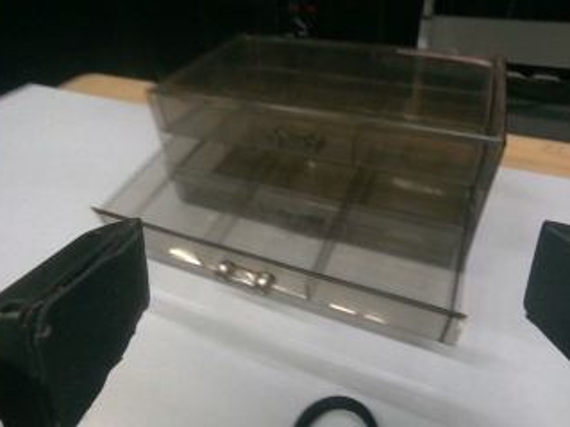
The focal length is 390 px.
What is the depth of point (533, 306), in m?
0.086
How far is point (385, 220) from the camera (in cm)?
30.4
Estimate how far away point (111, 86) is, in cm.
60.2
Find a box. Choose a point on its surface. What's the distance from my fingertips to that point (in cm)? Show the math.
Where the fingertips would meet: at (326, 235), depth ≈ 11.2 cm
Box: at (367, 231), depth ≈ 29.5 cm
Forward = object depth - fingertip depth = 29.5 - 11.2 = 18.3 cm
Right of the fingertips ≈ 4.5 cm
Down from the fingertips ≈ 0.8 cm
Distance = √(forward² + right² + down²) = √(18.3² + 4.5² + 0.8²) = 18.9 cm
